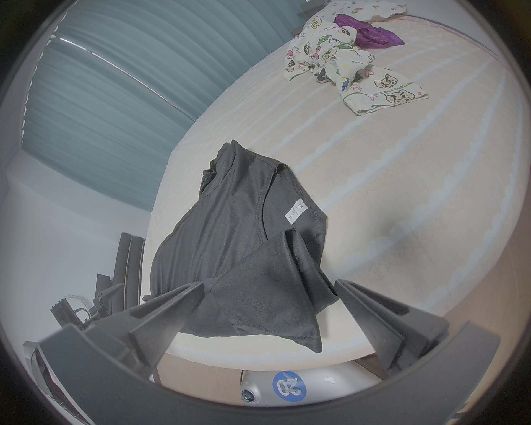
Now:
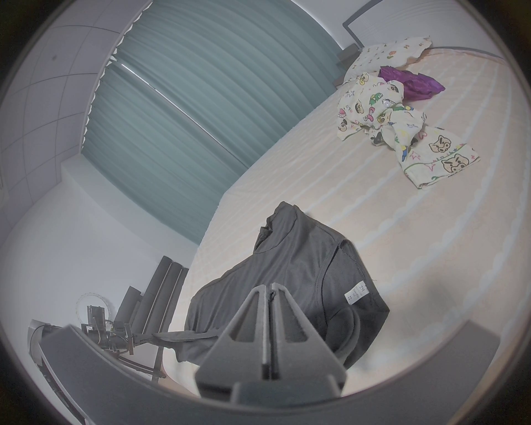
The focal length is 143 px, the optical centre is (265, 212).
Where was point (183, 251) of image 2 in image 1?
[140, 222]
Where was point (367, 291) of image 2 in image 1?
[305, 207]
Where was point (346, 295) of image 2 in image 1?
[286, 215]
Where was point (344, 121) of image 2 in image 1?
[292, 62]
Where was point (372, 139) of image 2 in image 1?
[317, 76]
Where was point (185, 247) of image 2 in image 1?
[141, 218]
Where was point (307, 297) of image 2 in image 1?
[249, 225]
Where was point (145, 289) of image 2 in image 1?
[113, 272]
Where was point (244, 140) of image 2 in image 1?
[189, 91]
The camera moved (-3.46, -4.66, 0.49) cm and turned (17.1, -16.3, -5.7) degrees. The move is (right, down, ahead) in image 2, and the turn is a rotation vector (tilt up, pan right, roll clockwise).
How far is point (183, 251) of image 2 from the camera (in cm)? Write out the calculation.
Same point in image 1: (140, 222)
Lens distortion: too large to triangulate
Depth by eye ≈ 211.4 cm
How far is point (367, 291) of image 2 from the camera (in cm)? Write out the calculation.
Same point in image 1: (305, 207)
Lens distortion: too large to triangulate
Depth by eye ≈ 14.3 cm
